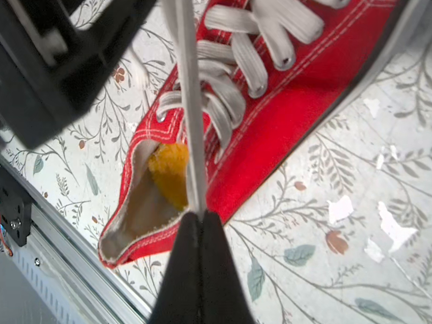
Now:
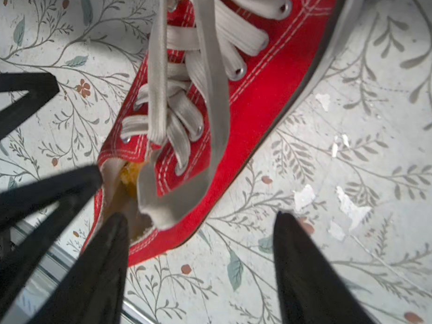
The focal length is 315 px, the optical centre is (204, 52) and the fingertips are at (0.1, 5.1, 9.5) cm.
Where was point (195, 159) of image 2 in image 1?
[230, 149]
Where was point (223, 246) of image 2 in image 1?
[245, 252]
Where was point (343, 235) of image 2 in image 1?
[381, 257]
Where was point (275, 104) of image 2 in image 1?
[319, 103]
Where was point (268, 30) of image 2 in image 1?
[323, 17]
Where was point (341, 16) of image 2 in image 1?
[405, 10]
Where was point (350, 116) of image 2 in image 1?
[401, 125]
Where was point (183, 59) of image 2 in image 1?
[229, 40]
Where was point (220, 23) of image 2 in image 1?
[274, 4]
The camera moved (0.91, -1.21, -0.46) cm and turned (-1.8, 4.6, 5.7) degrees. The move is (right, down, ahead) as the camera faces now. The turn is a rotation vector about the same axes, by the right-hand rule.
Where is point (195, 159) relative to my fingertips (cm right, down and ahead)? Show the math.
In image 1: (230, 149)
Lens distortion: small
Corrected for the turn = (230, 149) rotated by (1.8, -4.6, -5.7) degrees = (213, 136)
Shift in y = 136 - 159 = -23 px
Pixels from centre = 136 - 52 = 84 px
Depth = (focal length * move down - pixels from centre * move ahead) / shift = (315 * (-1.21) - 84 * (-0.46)) / (-23) = (-381.15 - (-38.64)) / (-23) = -342.51 / (-23) = 14.9 cm
Right of the camera: about -0.4 cm
Down from the camera: about 4.7 cm
From the fingertips = (right, down, depth) - fingertips = (-0.4, 4.7, 14.9) - (0.1, 5.1, 9.5) = (-0.5, -0.4, 5.4) cm
Between the fingers? no
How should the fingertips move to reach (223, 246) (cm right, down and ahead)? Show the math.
In image 1: (245, 252)
Lens distortion: small, but non-square pixels can throw off triangulation
Depth: about 22.2 cm
Right of the camera: about 1.4 cm
Down from the camera: about 12.8 cm
From the fingertips = (right, down, depth) - fingertips = (1.4, 12.8, 22.2) - (0.1, 5.1, 9.5) = (1.3, 7.7, 12.7) cm
Between the fingers? no
